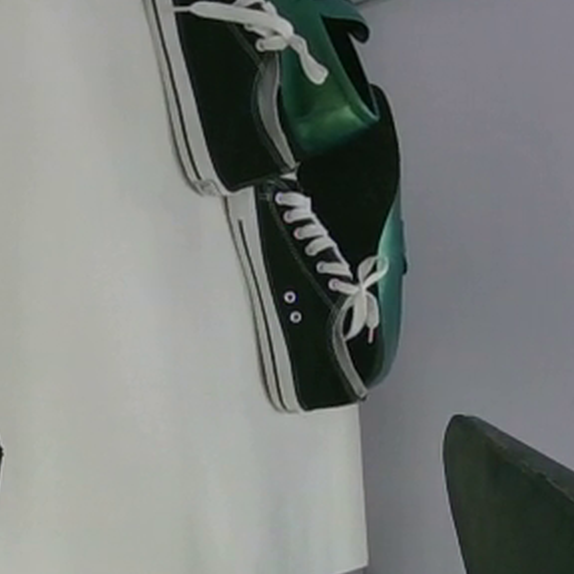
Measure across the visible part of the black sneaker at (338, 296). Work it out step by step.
True span ~ 21.6 cm
Opposite edges: (309, 162), (362, 400)
Apparent span = sqrt((362 - 309)**2 + (400 - 162)**2) = 244 px
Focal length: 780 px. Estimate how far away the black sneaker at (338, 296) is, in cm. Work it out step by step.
Depth = focal length * true span / apparent span = 780 * 21.6 / 244 = 69.0 cm
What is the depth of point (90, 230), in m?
0.505
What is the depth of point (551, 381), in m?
0.804
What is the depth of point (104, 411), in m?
0.496
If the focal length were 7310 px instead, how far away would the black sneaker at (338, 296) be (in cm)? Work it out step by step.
Depth = focal length * true span / apparent span = 7310 * 21.6 / 244 = 647.1 cm
